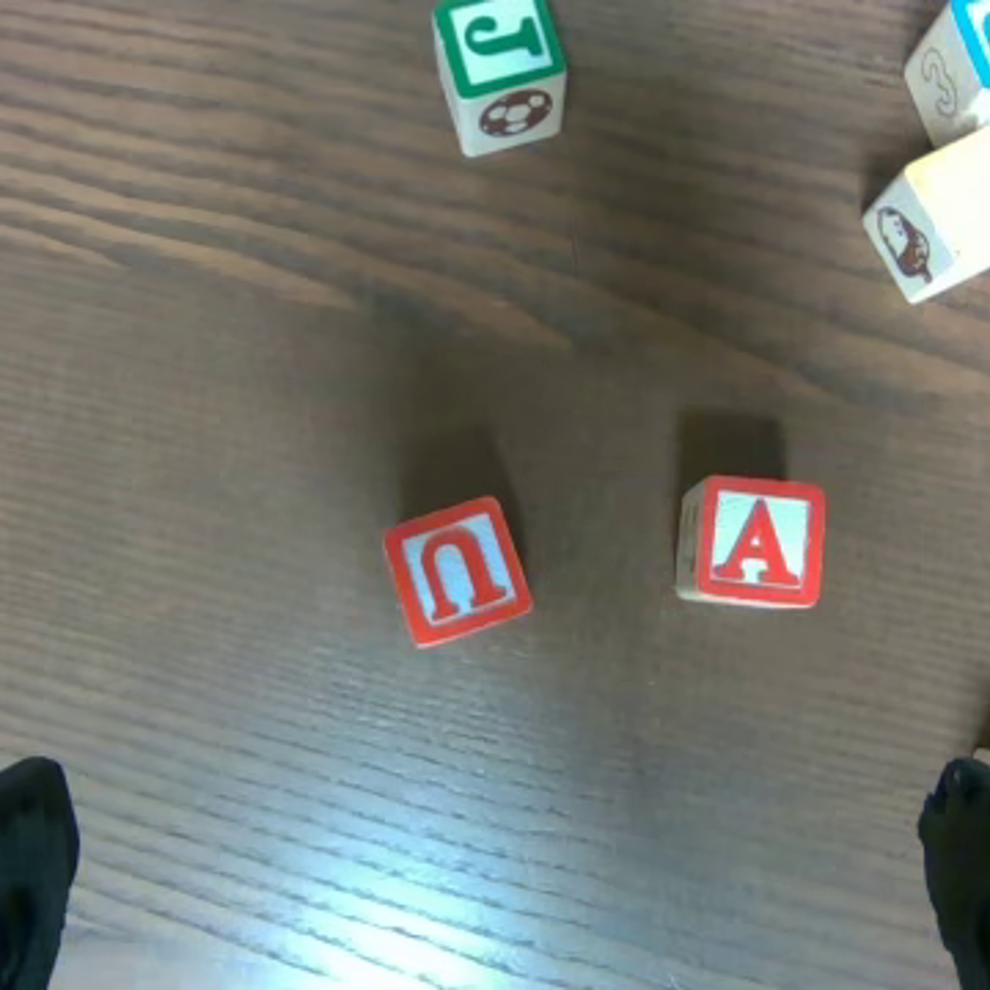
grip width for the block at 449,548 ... 31 millimeters.
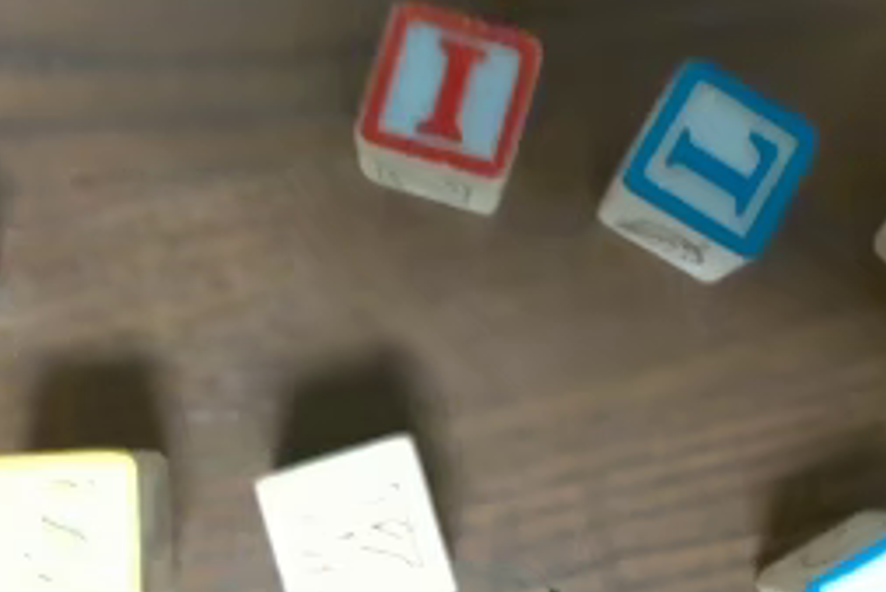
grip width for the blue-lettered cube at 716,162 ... 31 millimeters.
